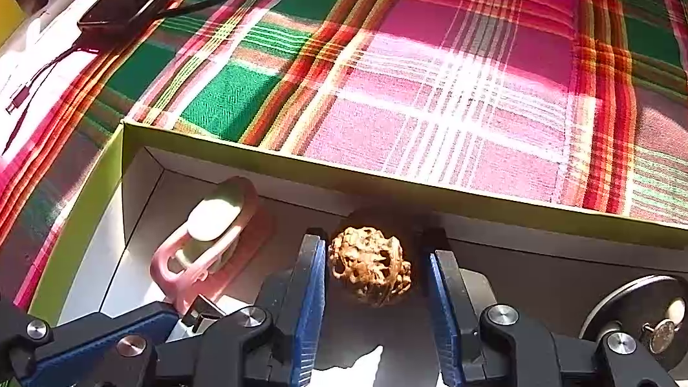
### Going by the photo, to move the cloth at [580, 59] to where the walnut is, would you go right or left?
Left

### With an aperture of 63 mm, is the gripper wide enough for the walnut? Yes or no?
Yes

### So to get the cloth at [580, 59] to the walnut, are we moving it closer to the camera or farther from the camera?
Closer

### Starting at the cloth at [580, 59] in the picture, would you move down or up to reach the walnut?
Down

